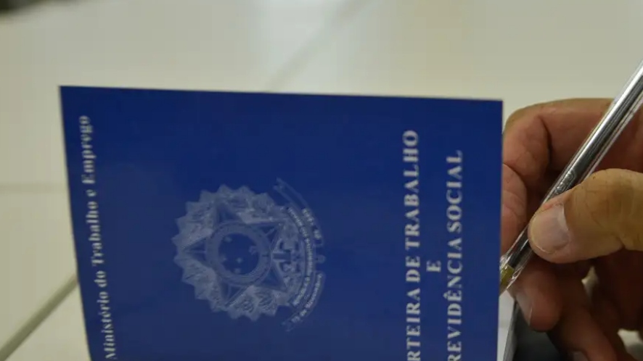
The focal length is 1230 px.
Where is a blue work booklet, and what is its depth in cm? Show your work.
Position in the image: (294, 240)
Edges: (71, 198), (496, 275)
Apparent size = √((496 - 71)² + (275 - 198)²) = 432 px
Real size ≈ 13.3 cm
Depth = focal length · real size / apparent size = 1230 · 13.3 / 432 = 37.9 cm
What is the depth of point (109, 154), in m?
0.383
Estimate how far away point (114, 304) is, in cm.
40.0
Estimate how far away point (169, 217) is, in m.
0.387
